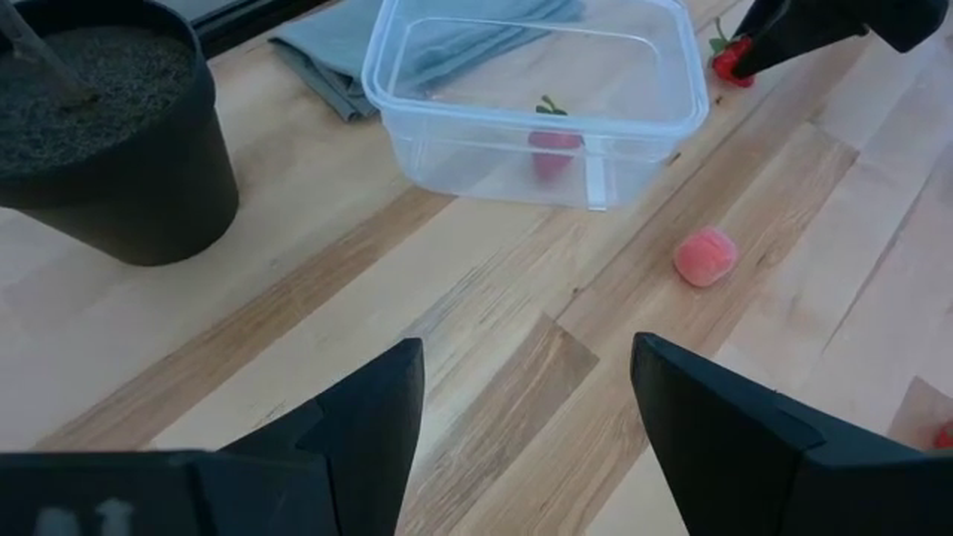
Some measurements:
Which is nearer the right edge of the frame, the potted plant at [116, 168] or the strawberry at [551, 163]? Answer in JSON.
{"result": "the strawberry"}
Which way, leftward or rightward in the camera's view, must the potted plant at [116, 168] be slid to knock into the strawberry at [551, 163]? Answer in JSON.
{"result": "rightward"}
